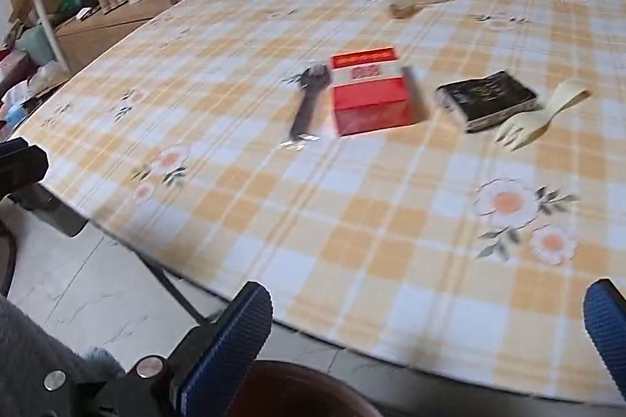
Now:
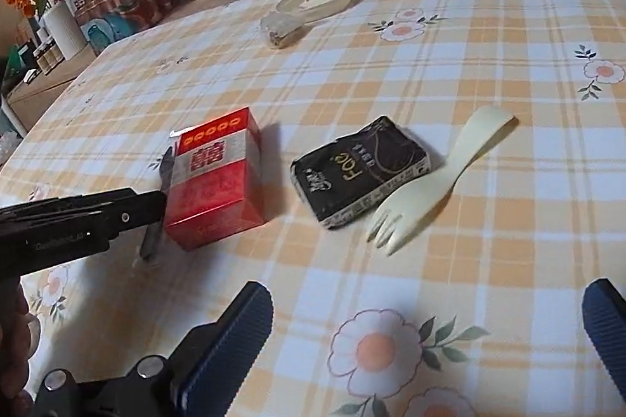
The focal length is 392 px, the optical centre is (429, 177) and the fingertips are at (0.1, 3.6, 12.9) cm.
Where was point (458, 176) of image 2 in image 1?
[553, 115]
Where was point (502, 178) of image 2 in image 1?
[581, 122]
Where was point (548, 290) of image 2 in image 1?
[615, 184]
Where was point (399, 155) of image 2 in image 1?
[519, 93]
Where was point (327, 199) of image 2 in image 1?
[471, 110]
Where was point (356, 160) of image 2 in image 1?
[490, 91]
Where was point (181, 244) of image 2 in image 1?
[339, 128]
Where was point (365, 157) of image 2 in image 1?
[497, 90]
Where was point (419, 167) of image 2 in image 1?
[530, 104]
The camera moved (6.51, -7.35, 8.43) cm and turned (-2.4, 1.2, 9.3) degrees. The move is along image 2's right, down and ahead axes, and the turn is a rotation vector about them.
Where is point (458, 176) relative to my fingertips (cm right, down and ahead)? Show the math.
Same point in image 1: (553, 115)
Lens distortion: small
With the camera's turn undone = (553, 115) rotated by (2.4, -1.2, -9.3) degrees = (532, 80)
Parallax in y = 80 - 176 = -96 px
Pixels from centre = 80 - 177 = -97 px
Depth = (focal length * move down - pixels from centre * move ahead) / parallax = (392 * (-7.35) - (-97) * 8.43) / (-96) = (-2881.2 - (-817.71)) / (-96) = -2063.49 / (-96) = 21.5 cm
Right of the camera = (x - centre x) * depth / focal length = (458 - 429) * 21.5 / 392 = 1.6 cm
Down from the camera = (y - centre y) * depth / focal length = (176 - 177) * 21.5 / 392 = -0.1 cm
From the fingertips = (right, down, depth) - fingertips = (1.6, -0.1, 21.5) - (0.1, 3.6, 12.9) = (1.5, -3.7, 8.6) cm
Between the fingers? no
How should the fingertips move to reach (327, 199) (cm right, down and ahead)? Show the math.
Same point in image 1: (471, 110)
Lens distortion: small
With the camera's turn undone = (471, 110) rotated by (2.4, -1.2, -9.3) degrees = (450, 88)
Parallax in x = 450 - 327 = 123 px
Pixels from centre = 450 - 429 = 21 px
Depth = (focal length * move right - pixels from centre * move ahead) / parallax = (392 * 6.51 - 21 * 8.43) / 123 = (2551.92 - 177.03) / 123 = 2374.89 / 123 = 19.3 cm
Right of the camera: about -5.2 cm
Down from the camera: about 1.1 cm
From the fingertips = (right, down, depth) - fingertips = (-5.2, 1.1, 19.3) - (0.1, 3.6, 12.9) = (-5.3, -2.5, 6.4) cm
Between the fingers? no
